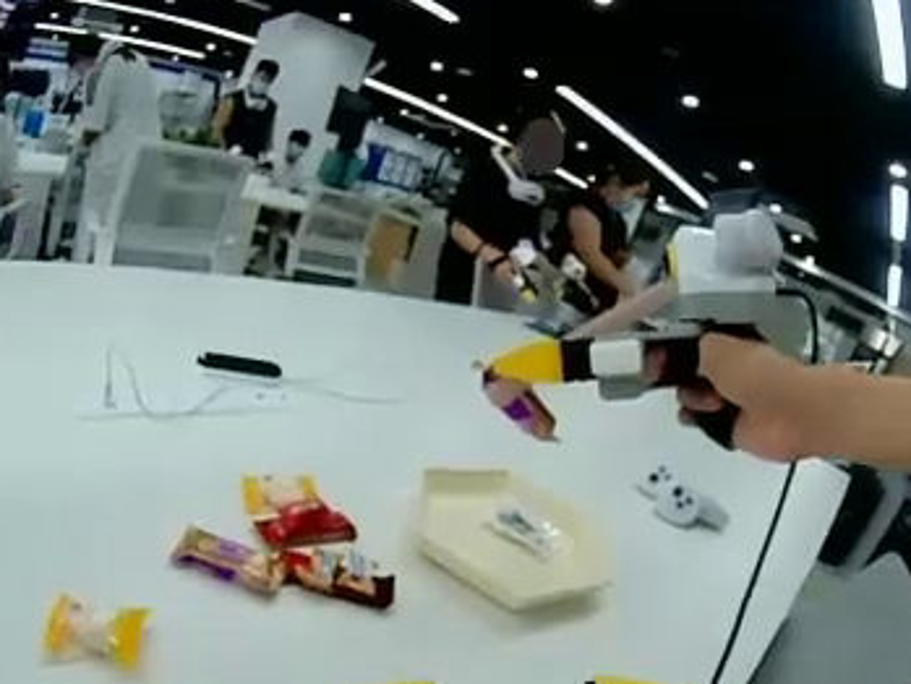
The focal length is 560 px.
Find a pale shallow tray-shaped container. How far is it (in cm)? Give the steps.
Pixel: (458, 499)
Endpoints: (423, 492), (597, 589)
Size in pixels = √((597 − 423)² + (589 − 492)²) = 199 px
Real size ≈ 20.1 cm
Distance = focal length × real size / size in pixels = 560 × 20.1 / 199 = 56.6 cm
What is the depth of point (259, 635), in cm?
32.7
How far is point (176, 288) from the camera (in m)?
0.869
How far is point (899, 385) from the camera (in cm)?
28.0
